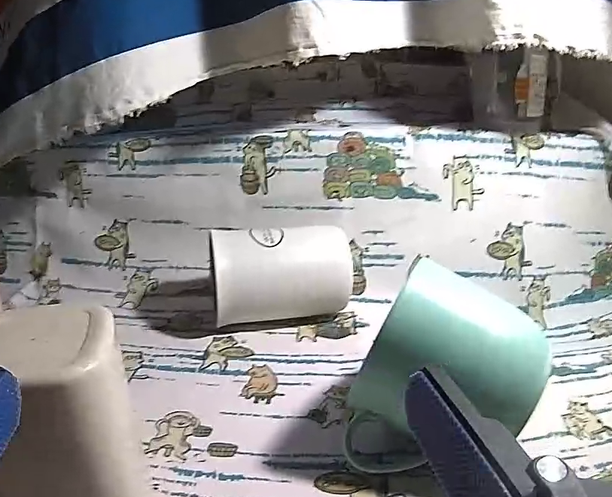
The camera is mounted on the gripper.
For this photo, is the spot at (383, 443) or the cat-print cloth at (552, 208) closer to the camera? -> The spot at (383, 443) is in front.
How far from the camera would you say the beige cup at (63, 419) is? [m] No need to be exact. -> 0.14 m.
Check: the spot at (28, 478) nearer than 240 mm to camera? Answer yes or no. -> yes
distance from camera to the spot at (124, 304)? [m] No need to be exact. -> Close to 0.42 m.
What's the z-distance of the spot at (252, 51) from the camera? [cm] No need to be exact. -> Its depth is about 37 cm.
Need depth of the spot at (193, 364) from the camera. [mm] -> I'd say 327 mm.
